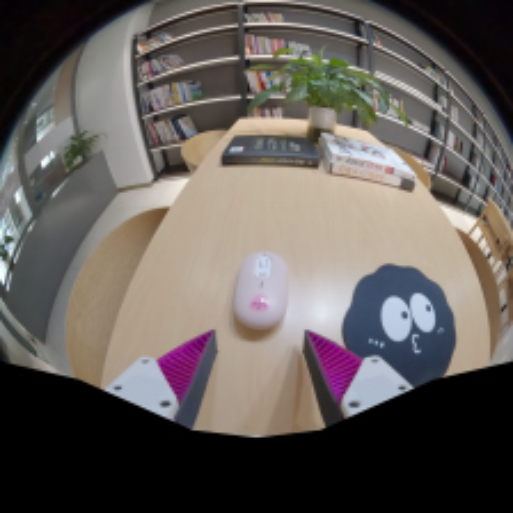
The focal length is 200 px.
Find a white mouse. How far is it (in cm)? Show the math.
Pixel: (259, 289)
Edge pixels: (234, 290), (287, 290)
Size in pixels = 287 - 234 = 53 px
Real size ~ 5.8 cm
Distance = focal length * real size / size in pixels = 200 * 5.8 / 53 = 21.9 cm
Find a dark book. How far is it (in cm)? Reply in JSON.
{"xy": [271, 152], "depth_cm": 45.7}
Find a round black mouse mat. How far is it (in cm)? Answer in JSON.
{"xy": [413, 319], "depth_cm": 20.0}
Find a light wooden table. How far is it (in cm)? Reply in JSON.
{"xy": [207, 241], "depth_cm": 30.7}
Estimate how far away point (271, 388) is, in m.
0.173
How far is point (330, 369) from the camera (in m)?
0.098
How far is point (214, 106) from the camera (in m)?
1.632
